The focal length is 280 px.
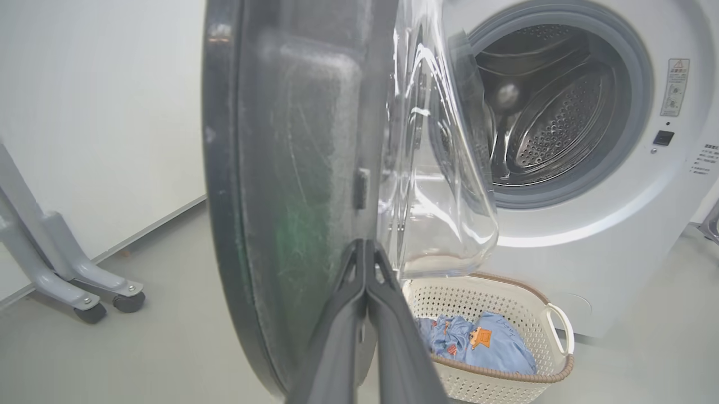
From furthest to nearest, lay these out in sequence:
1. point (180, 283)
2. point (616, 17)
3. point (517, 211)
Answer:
point (180, 283) > point (517, 211) > point (616, 17)

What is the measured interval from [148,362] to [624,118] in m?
0.987

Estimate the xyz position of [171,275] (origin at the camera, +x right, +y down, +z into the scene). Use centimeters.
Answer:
(-53.2, 17.3, 77.1)

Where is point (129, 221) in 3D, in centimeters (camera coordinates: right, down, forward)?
(-71.0, 2.1, 83.2)

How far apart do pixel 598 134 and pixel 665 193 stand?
0.144 m

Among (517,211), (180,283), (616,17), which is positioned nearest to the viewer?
(616,17)

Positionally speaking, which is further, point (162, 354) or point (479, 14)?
point (162, 354)

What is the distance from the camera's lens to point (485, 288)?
2.013 ft

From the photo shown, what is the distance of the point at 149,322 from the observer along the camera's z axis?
63.7 cm

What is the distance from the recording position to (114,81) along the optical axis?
0.701 m

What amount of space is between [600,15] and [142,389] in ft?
3.267

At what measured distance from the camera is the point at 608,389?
530 millimetres

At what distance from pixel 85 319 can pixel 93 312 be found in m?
0.023

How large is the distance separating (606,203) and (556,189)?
86mm

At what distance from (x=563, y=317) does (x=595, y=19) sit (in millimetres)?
483

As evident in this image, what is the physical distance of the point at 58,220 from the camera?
652 mm

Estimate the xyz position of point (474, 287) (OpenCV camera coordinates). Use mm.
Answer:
(260, 163, 619)

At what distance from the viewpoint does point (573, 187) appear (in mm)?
490

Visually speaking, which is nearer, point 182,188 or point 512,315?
point 512,315

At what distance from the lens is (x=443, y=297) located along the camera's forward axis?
25.17 inches

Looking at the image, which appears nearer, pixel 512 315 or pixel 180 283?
pixel 512 315

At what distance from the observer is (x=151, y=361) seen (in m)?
0.558

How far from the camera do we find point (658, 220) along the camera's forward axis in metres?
0.449
